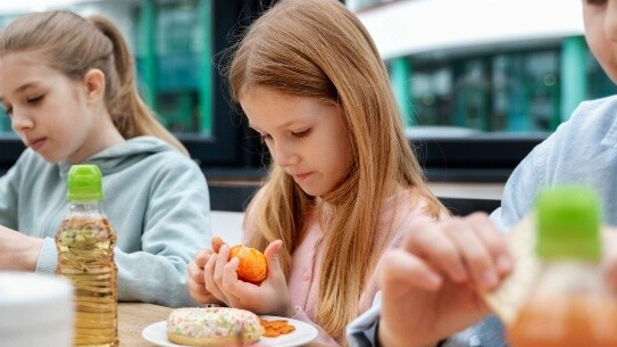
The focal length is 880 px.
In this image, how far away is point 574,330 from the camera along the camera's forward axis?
501mm

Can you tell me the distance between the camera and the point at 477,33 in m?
2.49

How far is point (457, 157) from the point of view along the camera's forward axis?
2469 millimetres

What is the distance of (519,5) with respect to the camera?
8.02 ft

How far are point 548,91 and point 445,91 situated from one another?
0.93 feet

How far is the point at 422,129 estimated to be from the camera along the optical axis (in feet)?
8.40

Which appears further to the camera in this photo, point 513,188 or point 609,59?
point 513,188

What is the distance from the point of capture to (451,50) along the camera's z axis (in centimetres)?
253

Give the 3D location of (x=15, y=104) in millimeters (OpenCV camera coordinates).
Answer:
(-601, -142, 1780)

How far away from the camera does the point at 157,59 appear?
2.74 meters

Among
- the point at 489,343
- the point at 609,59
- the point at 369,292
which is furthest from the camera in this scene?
the point at 369,292

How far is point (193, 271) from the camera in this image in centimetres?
129

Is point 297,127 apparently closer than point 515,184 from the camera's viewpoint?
No

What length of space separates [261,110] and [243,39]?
0.20 meters

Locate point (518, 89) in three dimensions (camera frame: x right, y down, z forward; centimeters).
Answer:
(59, -24, 248)

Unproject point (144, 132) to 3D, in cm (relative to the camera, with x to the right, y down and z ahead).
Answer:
(-37, -9, 198)

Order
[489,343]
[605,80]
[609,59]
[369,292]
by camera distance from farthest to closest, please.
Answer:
[605,80]
[369,292]
[489,343]
[609,59]

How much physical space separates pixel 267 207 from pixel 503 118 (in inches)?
45.0

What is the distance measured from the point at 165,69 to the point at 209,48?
171 millimetres

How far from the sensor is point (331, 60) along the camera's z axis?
1.40 m

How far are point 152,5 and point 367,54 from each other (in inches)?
56.4

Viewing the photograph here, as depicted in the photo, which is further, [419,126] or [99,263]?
[419,126]

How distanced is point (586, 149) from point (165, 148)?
102 cm
